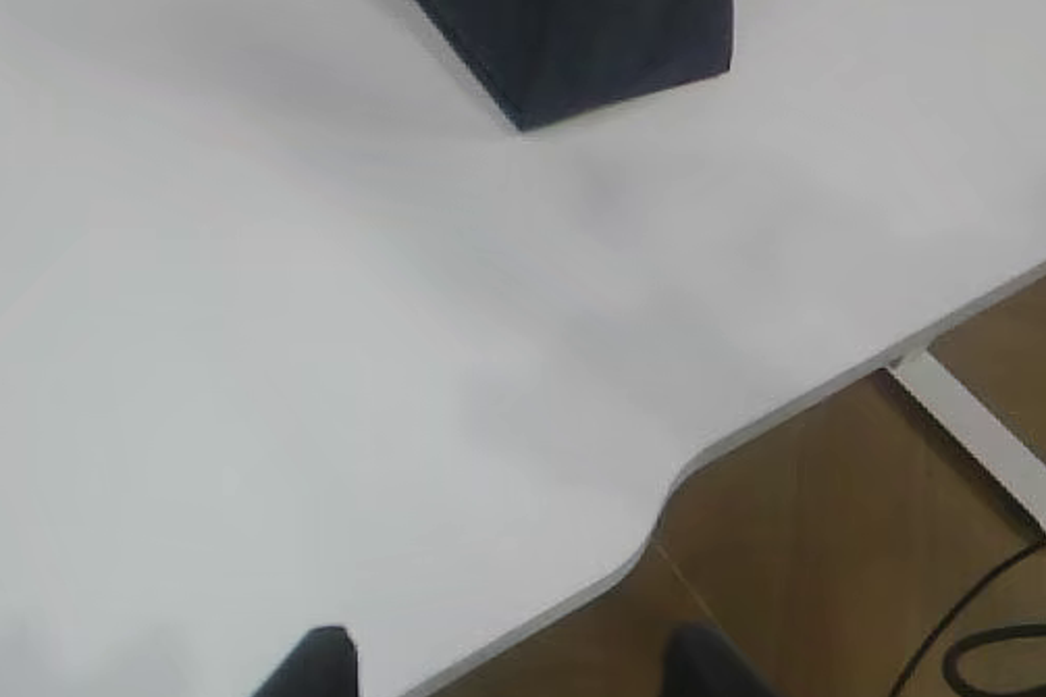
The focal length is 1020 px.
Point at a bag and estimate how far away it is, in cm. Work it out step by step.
Location: (564, 40)
Edge pixels: (454, 45), (730, 45)
Apparent span = 730 − 454 = 276 px
Physical span ≈ 14.0 cm
Depth = focal length × physical span ÷ apparent span = 1020 × 14.0 ÷ 276 = 51.7 cm
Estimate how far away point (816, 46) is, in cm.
55.0
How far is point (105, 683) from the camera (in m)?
0.36
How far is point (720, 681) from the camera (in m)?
0.10
